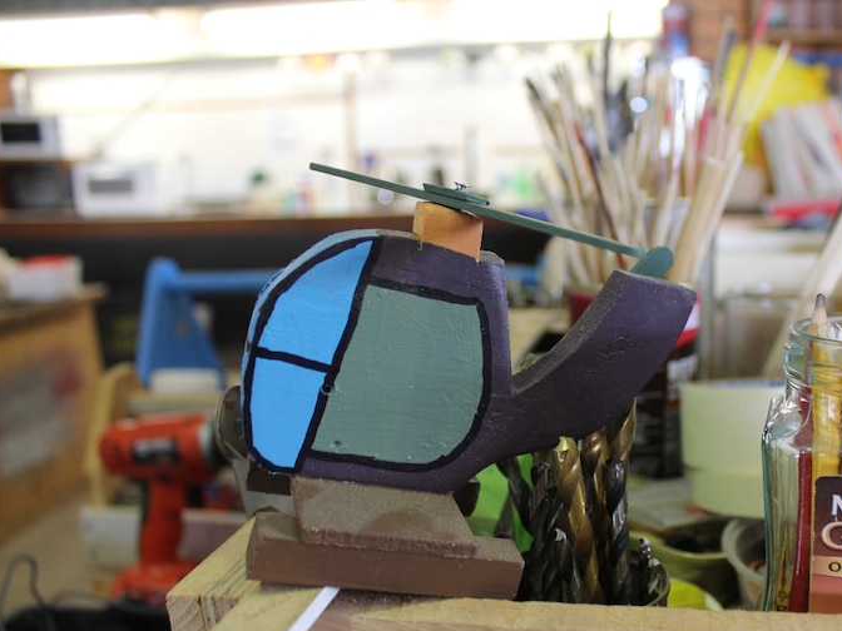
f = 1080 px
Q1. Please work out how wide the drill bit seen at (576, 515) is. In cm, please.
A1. about 1.1 cm

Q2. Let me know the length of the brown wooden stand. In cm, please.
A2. about 11.1 cm

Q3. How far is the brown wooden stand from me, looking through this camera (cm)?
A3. about 43.8 cm

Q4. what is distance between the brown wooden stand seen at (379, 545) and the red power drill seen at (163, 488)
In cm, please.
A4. about 91.1 cm

